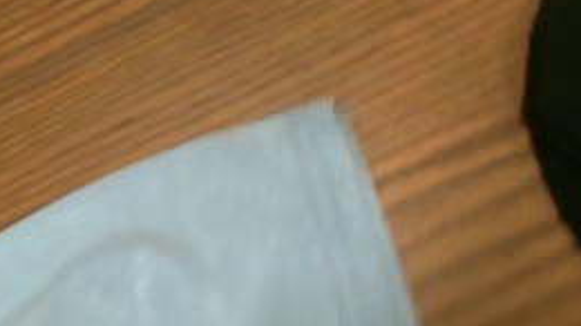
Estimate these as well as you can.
Pixel (313,295) has a depth from the camera of 21.6 centimeters.
The distance between the lens and pixel (456,50) is 23.0 centimeters.
From the lens, pixel (503,215) is about 21.8 centimeters away.
The distance from the camera to pixel (14,302) is 22.1 centimeters.
Looking through the camera, pixel (262,166) is about 22.6 centimeters away.
The depth of pixel (477,88) is 22.7 centimeters.
The estimated depth of pixel (334,79) from the camera is 23.1 centimeters.
